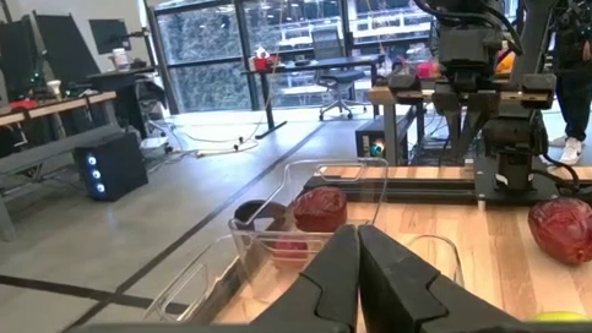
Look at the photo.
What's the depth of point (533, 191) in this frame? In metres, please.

0.615

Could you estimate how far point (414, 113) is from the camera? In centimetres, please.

274.7

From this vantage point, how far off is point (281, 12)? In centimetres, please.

485.2

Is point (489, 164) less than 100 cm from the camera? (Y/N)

Y

